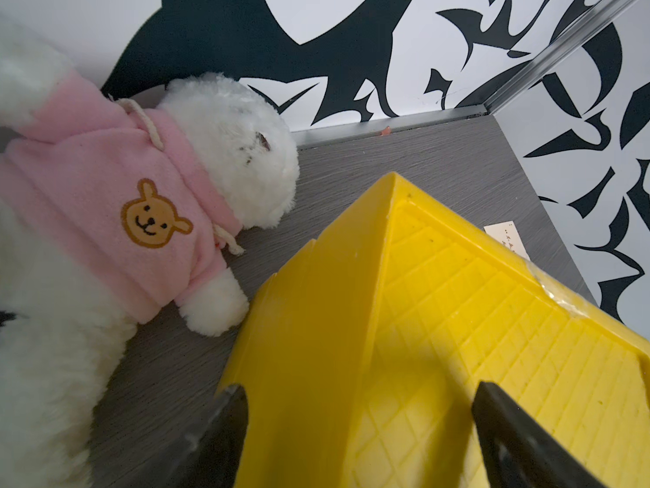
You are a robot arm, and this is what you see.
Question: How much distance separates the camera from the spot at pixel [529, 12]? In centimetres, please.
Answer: 42.2 cm

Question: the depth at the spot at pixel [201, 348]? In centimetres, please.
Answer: 26.2 cm

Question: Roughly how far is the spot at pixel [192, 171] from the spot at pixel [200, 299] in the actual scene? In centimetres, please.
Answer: 8.7 cm

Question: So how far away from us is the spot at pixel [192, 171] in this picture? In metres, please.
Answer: 0.206 m

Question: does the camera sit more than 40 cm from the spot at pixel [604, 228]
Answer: yes

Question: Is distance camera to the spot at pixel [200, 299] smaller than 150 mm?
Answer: no

